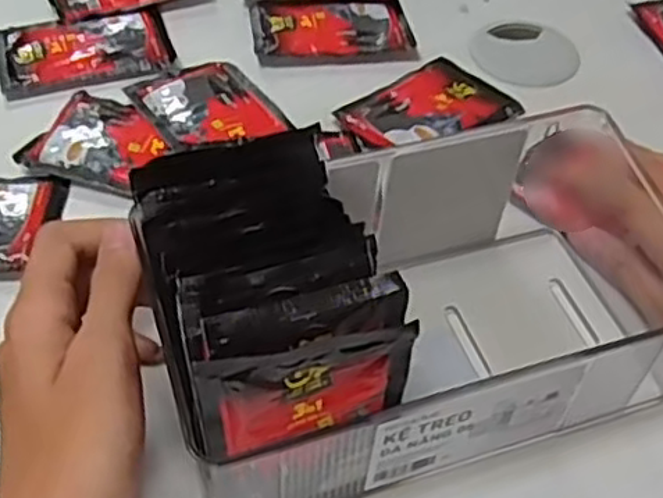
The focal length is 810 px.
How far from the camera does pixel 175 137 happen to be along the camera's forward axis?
439 mm

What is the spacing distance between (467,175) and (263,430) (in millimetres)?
185

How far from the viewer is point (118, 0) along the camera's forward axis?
1.701 ft

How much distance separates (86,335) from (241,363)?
0.064m

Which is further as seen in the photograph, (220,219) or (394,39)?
(394,39)

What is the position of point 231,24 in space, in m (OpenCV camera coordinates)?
(-0.063, -0.142, 0.517)

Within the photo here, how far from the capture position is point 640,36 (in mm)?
534

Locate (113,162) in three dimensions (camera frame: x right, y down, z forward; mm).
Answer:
(-114, -45, 428)

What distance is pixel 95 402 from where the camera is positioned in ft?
0.858

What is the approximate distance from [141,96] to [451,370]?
23.6 cm

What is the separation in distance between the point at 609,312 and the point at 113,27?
33.5 cm

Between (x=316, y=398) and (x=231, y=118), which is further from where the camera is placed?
(x=231, y=118)

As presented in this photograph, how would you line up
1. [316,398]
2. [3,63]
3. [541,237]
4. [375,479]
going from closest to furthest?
[316,398], [375,479], [541,237], [3,63]

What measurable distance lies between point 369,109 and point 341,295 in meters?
0.221

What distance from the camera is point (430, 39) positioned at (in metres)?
0.518

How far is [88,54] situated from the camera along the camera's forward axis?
48.5 cm

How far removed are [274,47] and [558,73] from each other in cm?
17.5

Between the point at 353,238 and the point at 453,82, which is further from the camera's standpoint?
the point at 453,82

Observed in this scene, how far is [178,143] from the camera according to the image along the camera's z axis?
43.8 cm

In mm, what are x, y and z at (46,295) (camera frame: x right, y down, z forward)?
(-102, 17, 293)

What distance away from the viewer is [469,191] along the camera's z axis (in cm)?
39.6

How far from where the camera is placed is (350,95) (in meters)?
0.482

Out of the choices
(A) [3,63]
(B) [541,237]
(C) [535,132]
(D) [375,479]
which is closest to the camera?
(D) [375,479]
